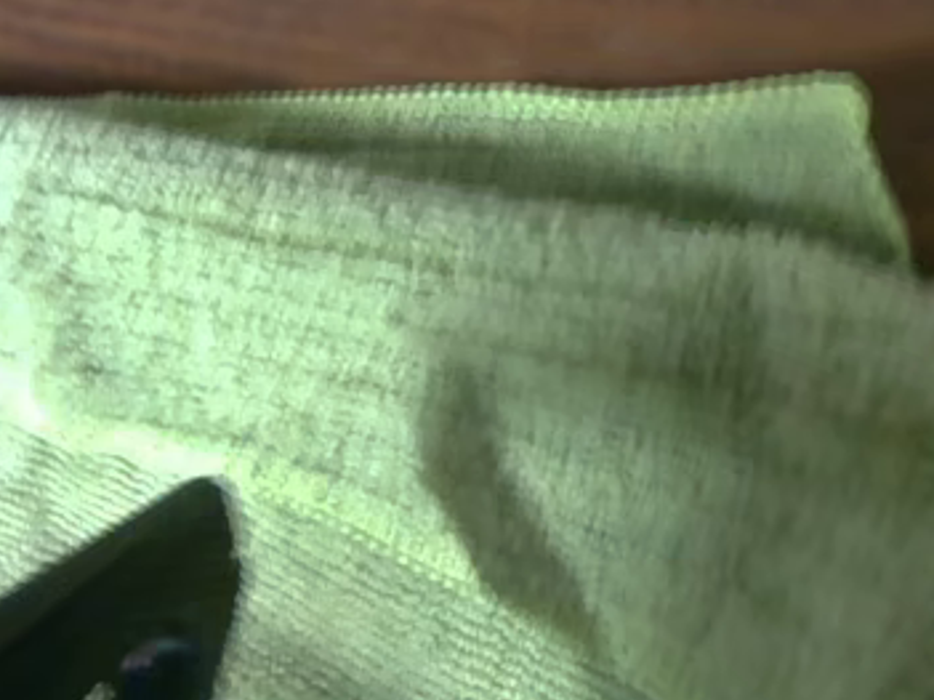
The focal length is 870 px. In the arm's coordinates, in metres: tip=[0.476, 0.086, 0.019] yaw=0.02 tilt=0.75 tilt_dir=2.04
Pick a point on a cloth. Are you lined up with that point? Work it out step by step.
Cloth: pixel (650, 459)
Spot straight below the gripper: (596, 535)
Error right in the image ≈ 0.007 m
Error up in the image ≈ 0.009 m
Image right, in the arm's axes = (cos(yaw), sin(yaw)) = (cos(0.02), sin(0.02)) = (1.000, 0.020)
Image up, in the arm's axes = (-sin(yaw), cos(yaw)) = (-0.020, 1.000)
Move = error right × image right + error up × image up = 0.007 × (1.000, 0.020) + 0.009 × (-0.020, 1.000) = (0.007, 0.009) m
New position = tip + move = (0.476, 0.086) + (0.007, 0.009) = (0.483, 0.095) m
Distance to move = √(0.007² + 0.009²) = 0.011 m
Lined up (within 0.02 m)? 0.011 < 0.02, so yes
